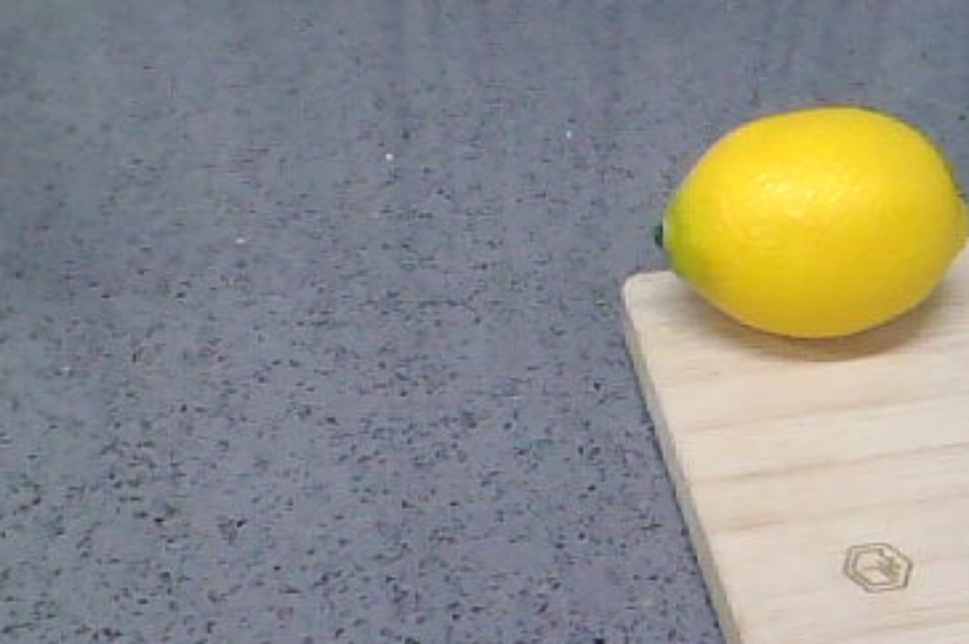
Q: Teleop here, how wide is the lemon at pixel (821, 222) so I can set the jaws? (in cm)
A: 7.4 centimeters
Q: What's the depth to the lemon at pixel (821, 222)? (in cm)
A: 35.7 centimeters
